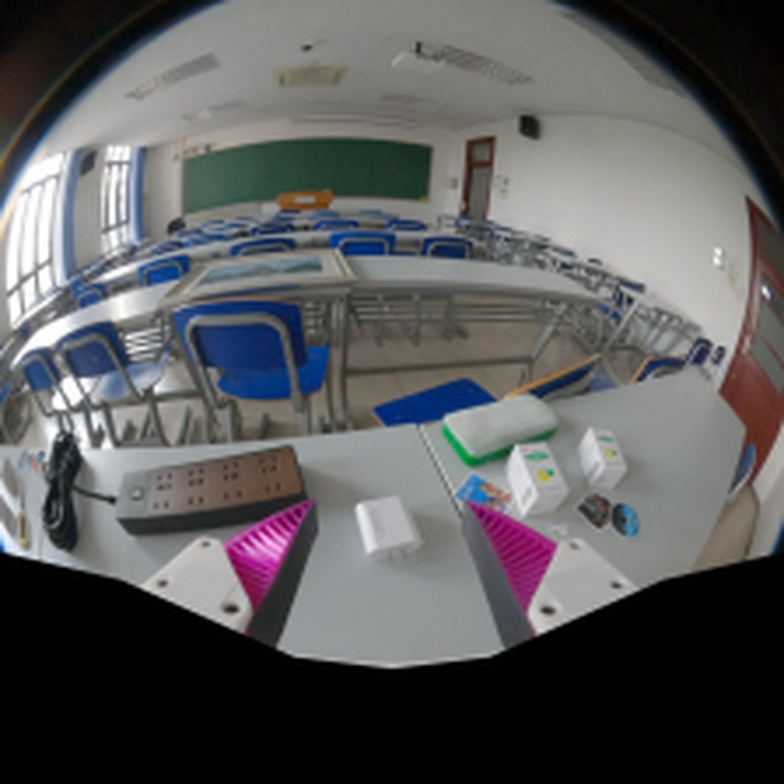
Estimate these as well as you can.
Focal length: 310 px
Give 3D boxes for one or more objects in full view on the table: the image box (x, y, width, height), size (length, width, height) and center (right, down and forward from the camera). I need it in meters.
- small white box: [508, 441, 62, 73], [0.073, 0.048, 0.045], [0.155, 0.101, 0.304] m

